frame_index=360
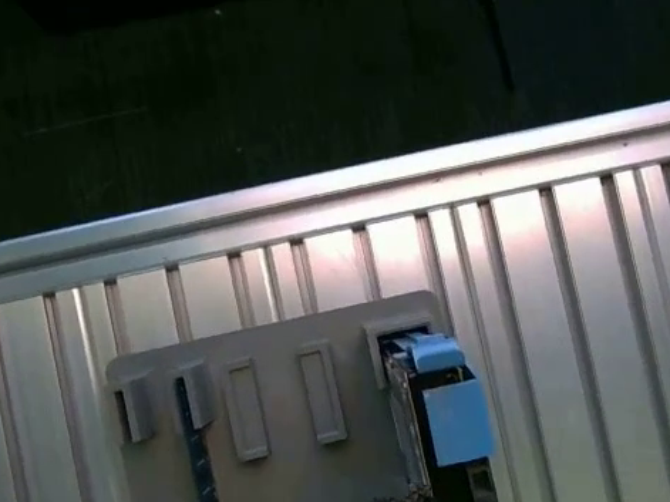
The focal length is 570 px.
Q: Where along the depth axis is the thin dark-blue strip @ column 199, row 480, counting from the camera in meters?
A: 0.313 m
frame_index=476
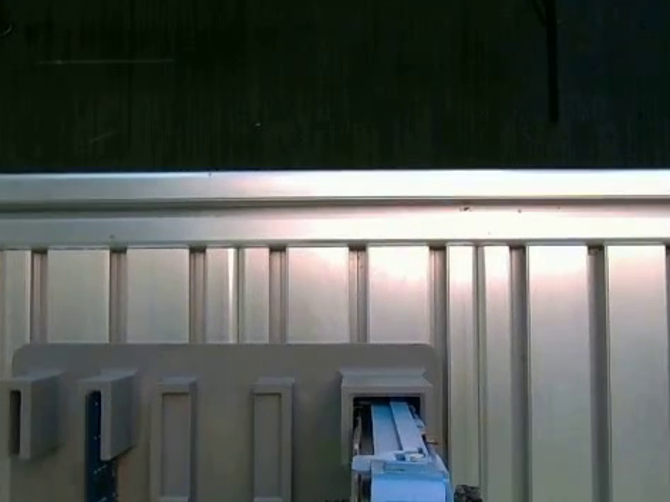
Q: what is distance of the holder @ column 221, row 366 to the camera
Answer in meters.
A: 0.269 m
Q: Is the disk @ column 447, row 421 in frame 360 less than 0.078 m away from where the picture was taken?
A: No
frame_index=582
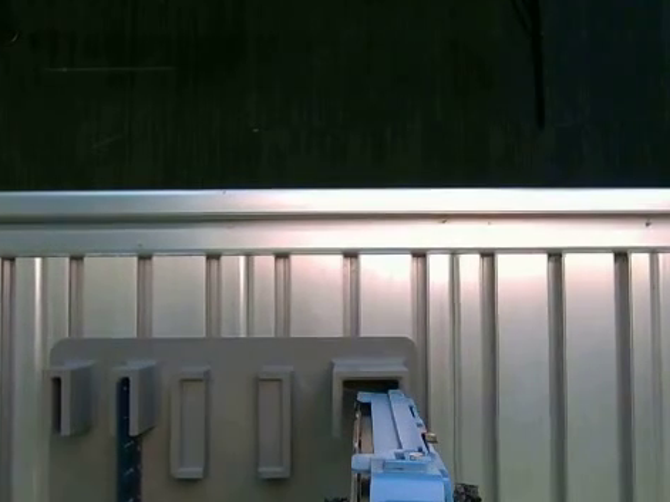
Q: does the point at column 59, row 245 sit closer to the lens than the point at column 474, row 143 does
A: Yes
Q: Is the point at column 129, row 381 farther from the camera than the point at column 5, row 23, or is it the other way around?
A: The point at column 5, row 23
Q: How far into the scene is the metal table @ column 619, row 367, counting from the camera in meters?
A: 0.317 m
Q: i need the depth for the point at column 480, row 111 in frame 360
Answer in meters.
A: 1.182 m
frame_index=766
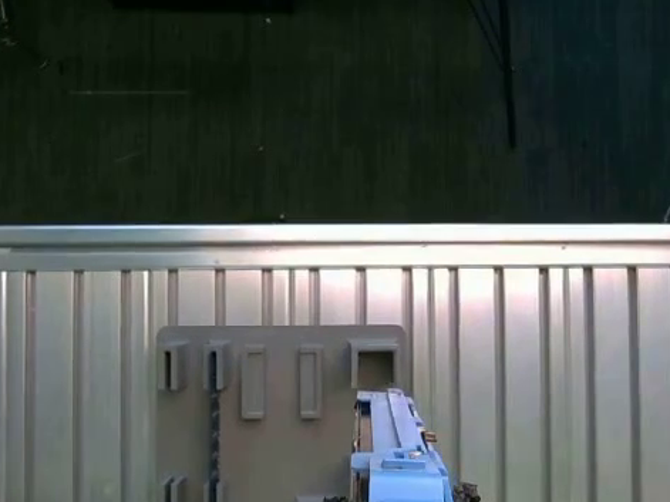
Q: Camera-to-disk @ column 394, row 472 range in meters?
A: 0.140 m
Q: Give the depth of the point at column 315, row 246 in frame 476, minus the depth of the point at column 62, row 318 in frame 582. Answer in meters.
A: -0.044 m
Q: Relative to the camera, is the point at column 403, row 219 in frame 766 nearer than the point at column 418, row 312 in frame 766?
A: No
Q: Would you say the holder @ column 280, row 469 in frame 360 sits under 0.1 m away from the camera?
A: No
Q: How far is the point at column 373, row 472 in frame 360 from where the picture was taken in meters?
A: 0.327 m
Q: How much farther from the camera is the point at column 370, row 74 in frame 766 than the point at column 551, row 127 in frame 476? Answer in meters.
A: 0.224 m
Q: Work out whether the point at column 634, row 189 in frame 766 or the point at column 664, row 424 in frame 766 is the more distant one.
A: The point at column 634, row 189 in frame 766
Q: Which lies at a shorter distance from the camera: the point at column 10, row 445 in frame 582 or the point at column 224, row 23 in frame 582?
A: The point at column 10, row 445 in frame 582
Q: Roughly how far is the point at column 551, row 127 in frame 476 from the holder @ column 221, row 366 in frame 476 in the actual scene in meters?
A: 1.008 m
